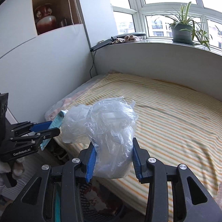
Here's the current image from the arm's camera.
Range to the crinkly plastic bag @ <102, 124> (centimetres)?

10.7 cm

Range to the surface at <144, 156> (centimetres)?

8.0 cm

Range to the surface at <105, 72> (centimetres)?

63.8 cm

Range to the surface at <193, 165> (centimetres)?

13.3 cm

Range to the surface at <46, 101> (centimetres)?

51.9 cm

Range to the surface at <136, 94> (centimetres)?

35.5 cm

